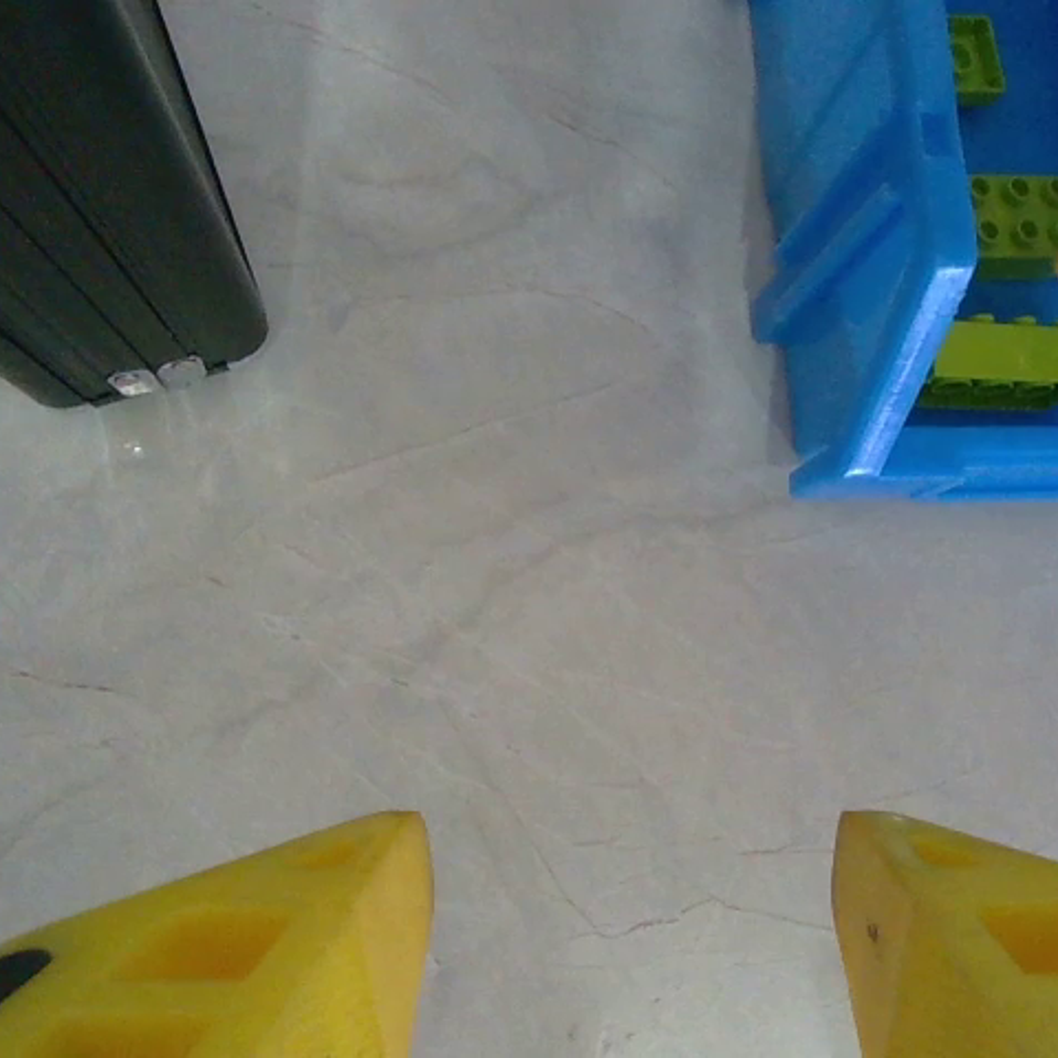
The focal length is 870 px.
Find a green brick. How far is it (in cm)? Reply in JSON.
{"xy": [1026, 225], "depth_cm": 30.2}
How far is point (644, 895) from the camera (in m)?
0.259
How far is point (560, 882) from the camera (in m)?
0.255
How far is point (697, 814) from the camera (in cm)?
26.7
